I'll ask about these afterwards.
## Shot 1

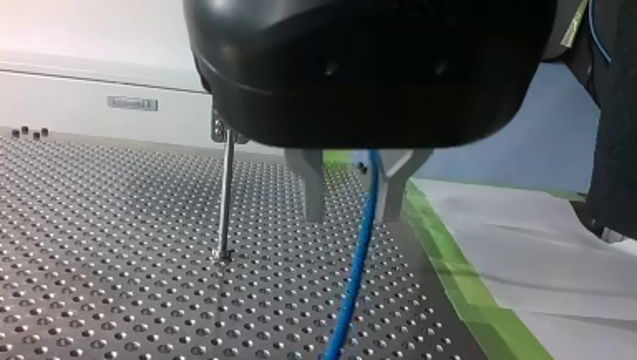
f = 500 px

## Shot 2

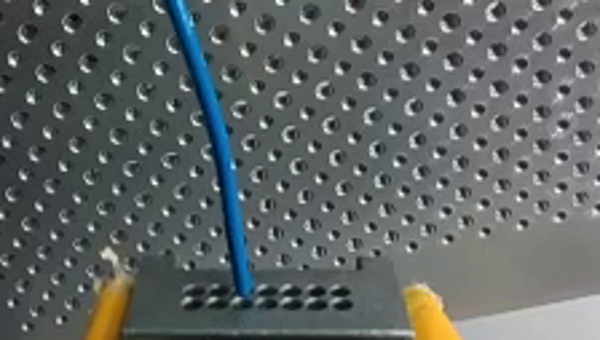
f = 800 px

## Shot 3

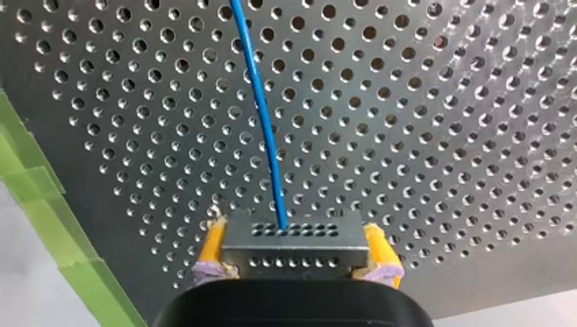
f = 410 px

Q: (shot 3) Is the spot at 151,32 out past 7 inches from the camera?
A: yes
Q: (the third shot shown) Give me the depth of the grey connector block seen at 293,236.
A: Looks like 4.9 inches.
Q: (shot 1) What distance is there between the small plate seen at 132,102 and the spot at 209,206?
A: About 30.6 inches apart.
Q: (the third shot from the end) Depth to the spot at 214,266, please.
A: It's about 16.6 inches away.
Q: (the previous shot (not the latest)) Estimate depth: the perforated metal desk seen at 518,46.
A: It's about 14.8 inches away.
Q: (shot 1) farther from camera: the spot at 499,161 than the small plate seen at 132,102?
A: no
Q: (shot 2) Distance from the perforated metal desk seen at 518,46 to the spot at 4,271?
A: It's about 11.1 inches.
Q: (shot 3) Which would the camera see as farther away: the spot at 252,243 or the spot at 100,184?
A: It would be the spot at 100,184.
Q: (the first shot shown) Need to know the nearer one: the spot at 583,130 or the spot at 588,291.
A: That's the spot at 588,291.
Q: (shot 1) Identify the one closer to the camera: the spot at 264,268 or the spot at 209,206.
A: The spot at 264,268 is nearer the lens.
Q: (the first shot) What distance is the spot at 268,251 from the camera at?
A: About 18.3 inches from the camera.
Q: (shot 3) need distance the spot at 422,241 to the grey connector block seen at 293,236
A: Best guess: 9.2 inches.
